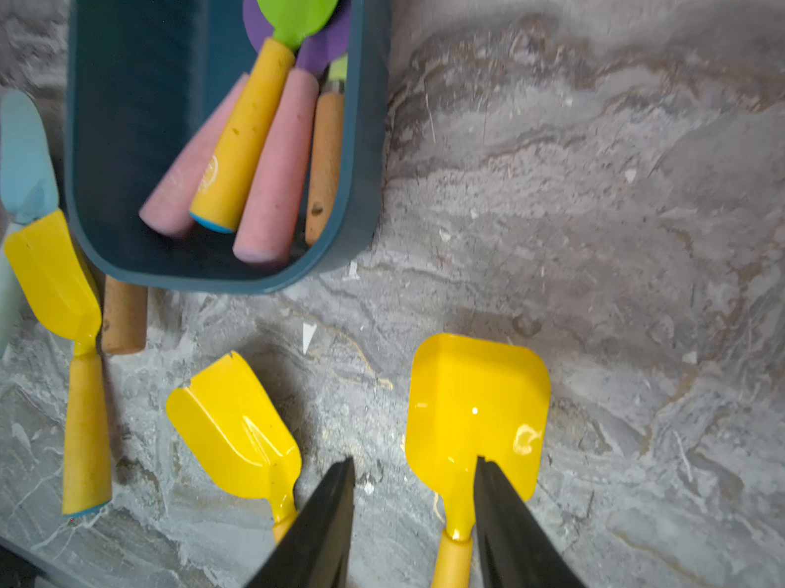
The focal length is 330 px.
### If the camera were rotated 180 degrees about its viewing axis, would the yellow shovel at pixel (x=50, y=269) appear to the left of the gripper?
no

### Splitting the image down the middle, would the right piece hold more or less of the yellow shovel than the left piece?
less

### Say the yellow handle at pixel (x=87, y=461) is blown rightward. Does it drift toward the edge or the middle of the image?
the middle

### Does the yellow handle come before or after the image centre in a left-to-right scan?
before

